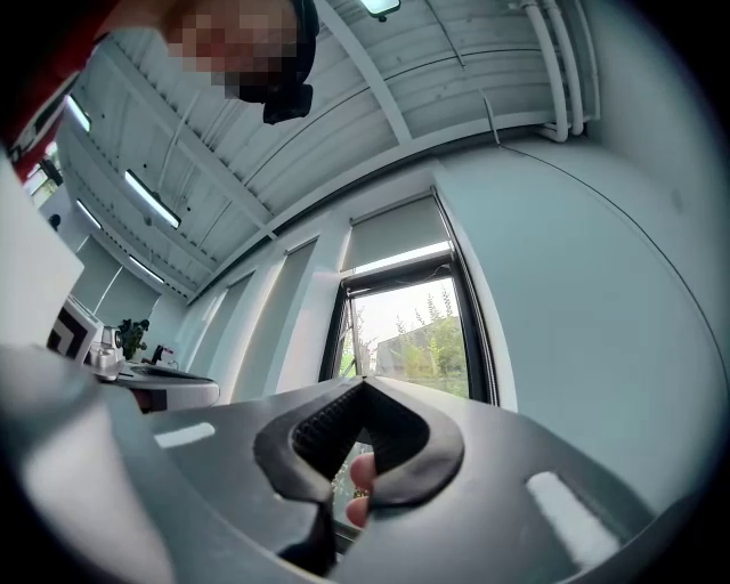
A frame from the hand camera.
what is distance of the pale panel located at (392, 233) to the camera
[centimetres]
112.8 centimetres.
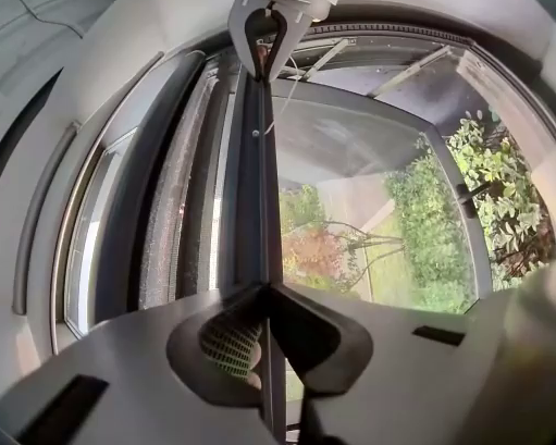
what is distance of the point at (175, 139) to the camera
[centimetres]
18.1 centimetres.
